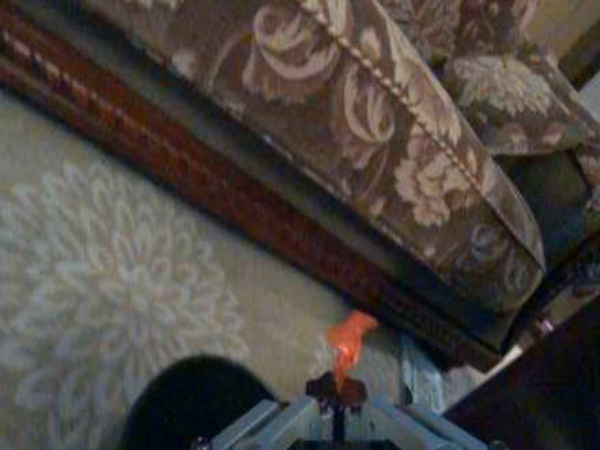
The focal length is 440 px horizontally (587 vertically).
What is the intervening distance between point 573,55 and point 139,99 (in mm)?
2989

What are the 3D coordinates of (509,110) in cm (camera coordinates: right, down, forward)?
(58.3, -23.8, 122.1)

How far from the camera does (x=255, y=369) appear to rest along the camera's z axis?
2.775 ft

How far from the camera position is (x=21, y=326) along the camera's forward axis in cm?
58.0

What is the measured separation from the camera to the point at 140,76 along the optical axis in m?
0.697

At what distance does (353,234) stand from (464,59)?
2.234 feet

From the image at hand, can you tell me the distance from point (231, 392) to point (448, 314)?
0.927 meters

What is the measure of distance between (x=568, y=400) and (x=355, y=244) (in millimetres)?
480

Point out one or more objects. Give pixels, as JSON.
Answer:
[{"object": "small red-orange scrap", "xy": [346, 339]}]

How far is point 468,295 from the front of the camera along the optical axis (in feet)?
3.472

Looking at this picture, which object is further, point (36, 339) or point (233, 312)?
point (233, 312)

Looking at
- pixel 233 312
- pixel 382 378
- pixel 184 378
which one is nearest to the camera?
pixel 184 378

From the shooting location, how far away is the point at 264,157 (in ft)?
2.735

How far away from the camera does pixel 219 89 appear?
0.635 metres

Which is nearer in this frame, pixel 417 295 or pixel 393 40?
pixel 393 40

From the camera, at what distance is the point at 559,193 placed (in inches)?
47.58

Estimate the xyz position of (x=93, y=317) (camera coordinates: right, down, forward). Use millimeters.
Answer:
(-306, 103, 660)

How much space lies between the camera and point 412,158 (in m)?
0.798
